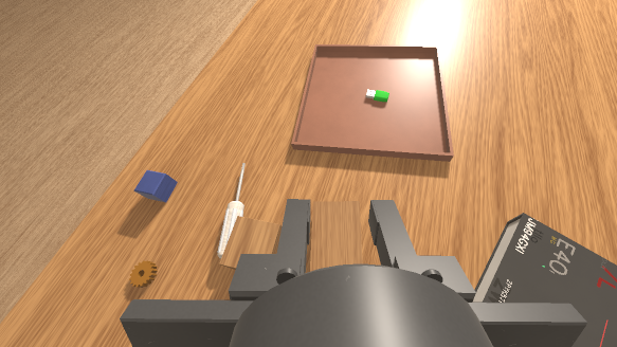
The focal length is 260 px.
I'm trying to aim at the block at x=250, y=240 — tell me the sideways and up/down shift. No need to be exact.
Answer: Translate 3 inches left and 4 inches down.
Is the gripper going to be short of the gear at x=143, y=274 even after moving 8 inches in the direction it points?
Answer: no
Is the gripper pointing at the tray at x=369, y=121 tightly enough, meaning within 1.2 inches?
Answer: no
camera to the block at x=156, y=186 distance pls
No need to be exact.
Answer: That's 12 inches.
